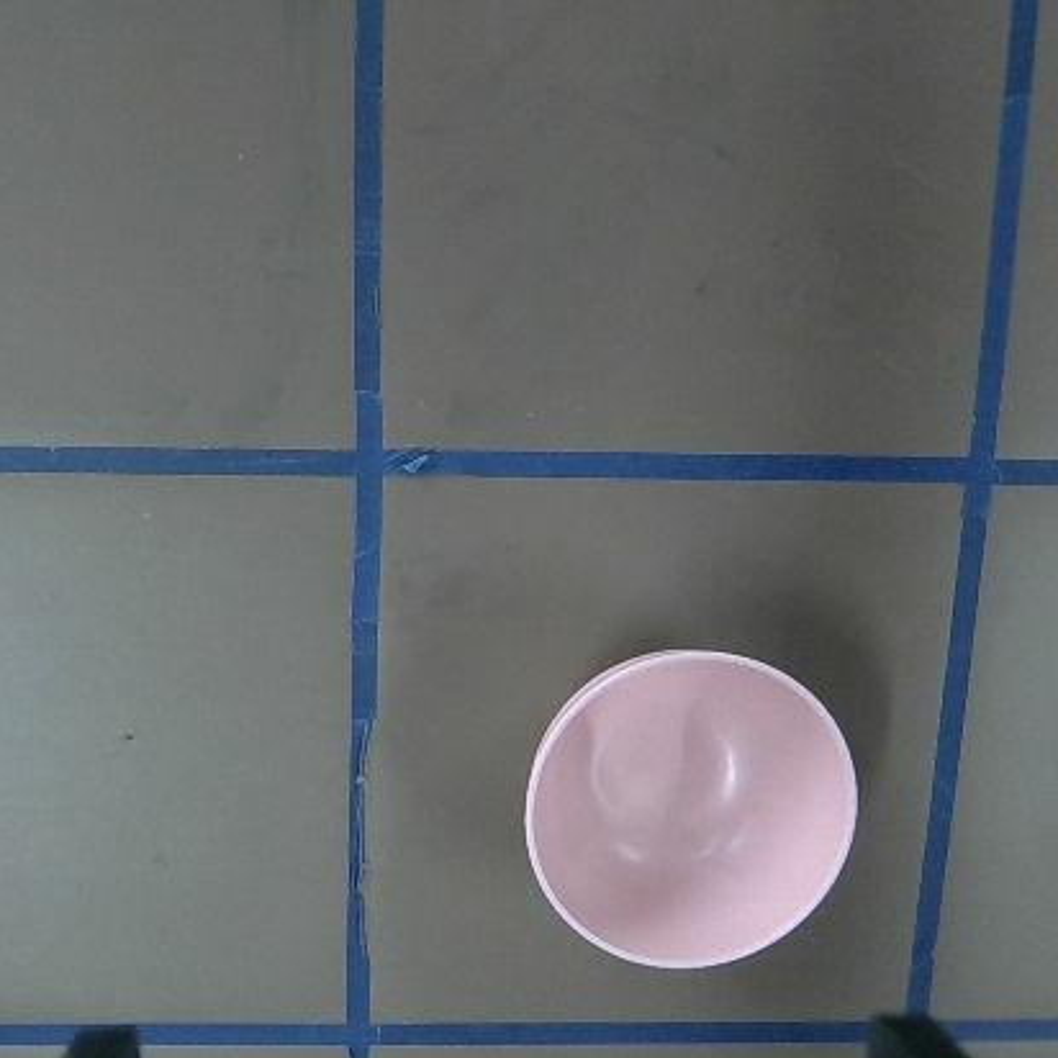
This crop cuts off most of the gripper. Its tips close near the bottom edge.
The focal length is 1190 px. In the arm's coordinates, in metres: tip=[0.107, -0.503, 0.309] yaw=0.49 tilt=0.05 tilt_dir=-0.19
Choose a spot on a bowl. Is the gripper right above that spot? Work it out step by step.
Bowl: at (692, 784)
Going straight down, the gripper lands at: (414, 663)
Gap right in the picture ≈ 0.110 m
Gap up in the picture ≈ -0.053 m
Picture right, in the arm's axes = (cos(yaw), sin(yaw)) = (cos(0.49), sin(0.49)) = (0.882, 0.471)
Picture up, in the arm's axes = (-sin(yaw), cos(yaw)) = (-0.471, 0.882)
Move = gap right * picture right + gap up * picture up = 0.110 * (0.882, 0.471) + (-0.053) * (-0.471, 0.882) = (0.122, 0.005) m
New position = tip + move = (0.107, -0.503) + (0.122, 0.005) = (0.229, -0.498) m
Length of the move = sqrt(0.122^2 + 0.005^2) = 0.122 m
Lined up (within 0.02 m)? 0.122 >= 0.02, so no
